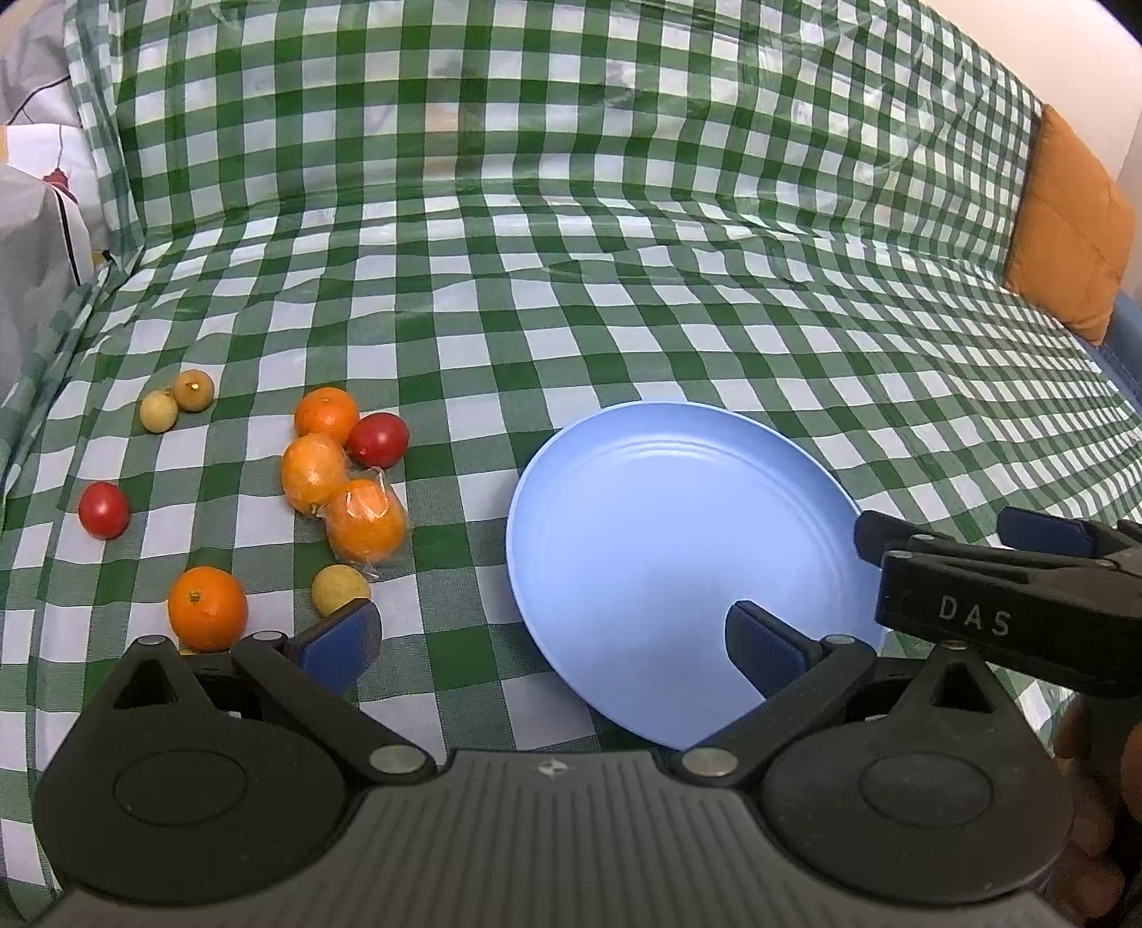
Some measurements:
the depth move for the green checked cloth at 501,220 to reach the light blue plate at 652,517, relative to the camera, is closer
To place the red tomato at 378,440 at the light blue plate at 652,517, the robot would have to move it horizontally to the right in the image.
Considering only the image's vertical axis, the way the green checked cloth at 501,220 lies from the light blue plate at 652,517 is up.
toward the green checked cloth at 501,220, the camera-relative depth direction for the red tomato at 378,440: farther
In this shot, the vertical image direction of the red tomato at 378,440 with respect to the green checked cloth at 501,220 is down.
